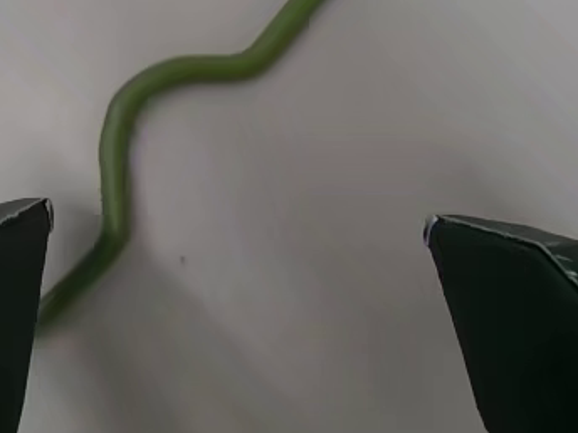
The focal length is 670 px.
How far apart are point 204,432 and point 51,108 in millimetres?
60

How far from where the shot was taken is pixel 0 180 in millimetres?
106

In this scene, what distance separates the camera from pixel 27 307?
0.273ft

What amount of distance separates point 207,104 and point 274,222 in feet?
0.077

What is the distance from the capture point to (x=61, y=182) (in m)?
0.108

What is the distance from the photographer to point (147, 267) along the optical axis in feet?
0.362

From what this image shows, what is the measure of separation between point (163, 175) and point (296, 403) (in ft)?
0.145

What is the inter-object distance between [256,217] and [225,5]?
0.038m

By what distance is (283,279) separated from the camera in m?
0.115

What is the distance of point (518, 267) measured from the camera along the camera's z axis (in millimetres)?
82

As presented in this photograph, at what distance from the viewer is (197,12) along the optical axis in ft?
0.381

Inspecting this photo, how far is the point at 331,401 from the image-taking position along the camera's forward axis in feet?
0.378

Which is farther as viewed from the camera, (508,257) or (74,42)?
(74,42)

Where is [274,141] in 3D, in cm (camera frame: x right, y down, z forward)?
(-0.3, -1.3, 11.8)

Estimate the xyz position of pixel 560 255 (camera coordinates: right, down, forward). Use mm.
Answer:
(29, 4, 77)

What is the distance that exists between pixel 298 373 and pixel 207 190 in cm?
3.4

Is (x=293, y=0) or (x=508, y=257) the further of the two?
(x=293, y=0)

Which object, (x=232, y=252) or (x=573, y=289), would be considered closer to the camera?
(x=573, y=289)

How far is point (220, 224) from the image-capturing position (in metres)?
0.114

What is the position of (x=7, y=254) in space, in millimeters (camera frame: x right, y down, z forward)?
(-33, 4, 75)
